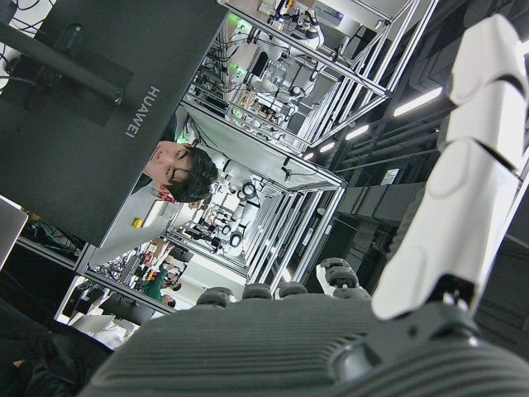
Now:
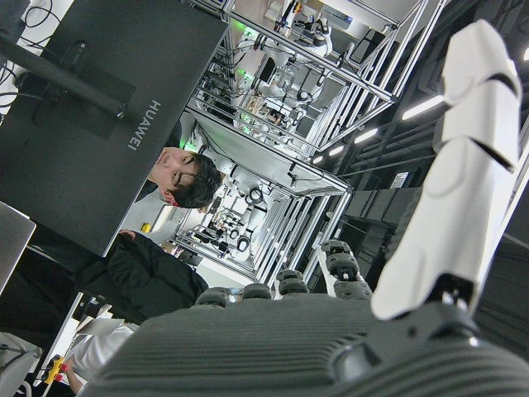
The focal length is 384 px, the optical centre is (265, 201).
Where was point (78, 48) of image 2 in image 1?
[73, 31]
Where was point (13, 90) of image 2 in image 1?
[4, 75]
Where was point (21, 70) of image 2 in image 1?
[14, 54]
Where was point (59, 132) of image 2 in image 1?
[53, 119]
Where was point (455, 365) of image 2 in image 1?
on the gripper
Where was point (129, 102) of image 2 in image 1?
[126, 88]
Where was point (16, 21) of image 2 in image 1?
[8, 2]
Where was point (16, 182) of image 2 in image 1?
[8, 170]
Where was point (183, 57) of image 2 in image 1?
[183, 42]
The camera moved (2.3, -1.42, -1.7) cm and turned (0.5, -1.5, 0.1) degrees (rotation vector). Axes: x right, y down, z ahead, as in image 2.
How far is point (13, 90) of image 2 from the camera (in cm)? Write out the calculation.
Same point in image 1: (4, 75)
Lens distortion: small
Without the rotation = (4, 75) rotated by (-0.5, 1.5, -0.1) degrees = (19, 81)
Parallax in y = 81 - 90 = -9 px, too small to triangulate
Depth by eye ≈ 86.8 cm
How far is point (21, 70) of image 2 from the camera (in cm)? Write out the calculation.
Same point in image 1: (14, 54)
Lens distortion: small
Without the rotation = (14, 54) rotated by (-0.5, 1.5, -0.1) degrees = (29, 61)
Parallax in y = 61 - 70 = -9 px, too small to triangulate
Depth by eye ≈ 84.5 cm
